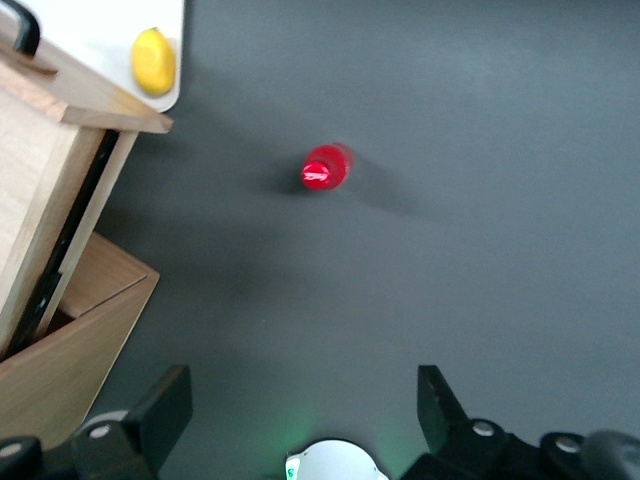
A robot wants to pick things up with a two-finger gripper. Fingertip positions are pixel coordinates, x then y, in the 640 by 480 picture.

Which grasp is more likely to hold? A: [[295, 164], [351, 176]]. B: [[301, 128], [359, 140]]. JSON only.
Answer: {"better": "A", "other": "misses"}

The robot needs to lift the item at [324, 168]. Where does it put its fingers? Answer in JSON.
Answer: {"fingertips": [[319, 198], [328, 146]]}

